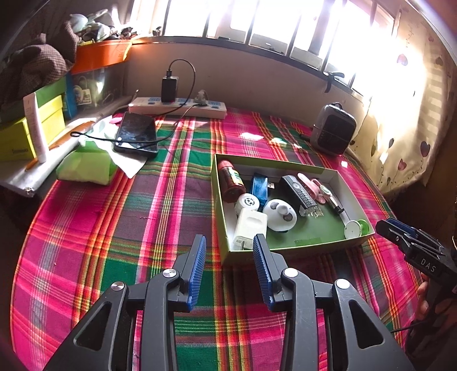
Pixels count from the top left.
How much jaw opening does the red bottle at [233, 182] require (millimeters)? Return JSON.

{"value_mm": 27}

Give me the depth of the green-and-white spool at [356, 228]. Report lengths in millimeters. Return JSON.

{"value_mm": 207}

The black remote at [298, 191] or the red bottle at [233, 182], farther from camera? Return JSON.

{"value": "black remote"}

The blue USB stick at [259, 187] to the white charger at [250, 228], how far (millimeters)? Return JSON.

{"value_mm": 74}

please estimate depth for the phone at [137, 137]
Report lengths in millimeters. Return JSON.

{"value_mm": 259}

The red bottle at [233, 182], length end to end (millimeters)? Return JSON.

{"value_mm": 57}

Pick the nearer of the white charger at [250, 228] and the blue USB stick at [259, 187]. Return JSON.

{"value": "white charger"}

